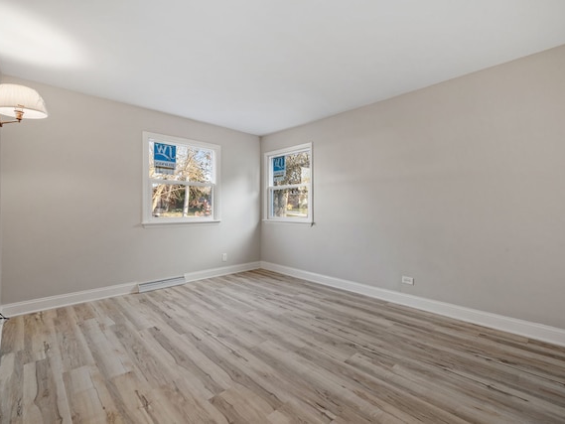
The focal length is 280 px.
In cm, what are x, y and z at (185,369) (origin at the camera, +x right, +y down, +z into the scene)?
(-73, 118, 212)

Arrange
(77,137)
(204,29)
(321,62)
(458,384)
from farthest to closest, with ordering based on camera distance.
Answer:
(77,137) > (321,62) > (204,29) > (458,384)

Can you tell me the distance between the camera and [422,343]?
2498 mm

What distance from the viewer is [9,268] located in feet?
10.3

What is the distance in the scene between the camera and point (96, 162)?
146 inches

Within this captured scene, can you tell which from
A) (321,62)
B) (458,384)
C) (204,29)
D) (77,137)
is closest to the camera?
(458,384)

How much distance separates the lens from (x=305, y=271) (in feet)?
15.6

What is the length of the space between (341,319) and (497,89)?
9.38 ft

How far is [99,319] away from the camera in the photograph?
3073 mm

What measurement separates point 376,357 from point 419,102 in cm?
287

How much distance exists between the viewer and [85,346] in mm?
2495

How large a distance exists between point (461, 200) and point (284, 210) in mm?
2949

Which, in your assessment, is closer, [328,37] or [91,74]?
[328,37]

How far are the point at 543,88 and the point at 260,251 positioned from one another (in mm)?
4620

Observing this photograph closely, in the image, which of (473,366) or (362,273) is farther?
(362,273)

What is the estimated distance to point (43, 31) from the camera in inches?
94.9

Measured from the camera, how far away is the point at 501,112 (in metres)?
2.75

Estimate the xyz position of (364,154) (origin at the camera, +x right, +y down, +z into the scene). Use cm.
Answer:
(116, -81, 391)

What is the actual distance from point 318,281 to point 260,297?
1146 millimetres

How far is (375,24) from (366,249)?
2.65m

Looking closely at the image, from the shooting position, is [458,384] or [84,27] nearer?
[458,384]

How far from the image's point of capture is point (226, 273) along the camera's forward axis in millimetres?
5033

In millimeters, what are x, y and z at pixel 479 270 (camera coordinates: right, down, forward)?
(2072, 616, 2899)
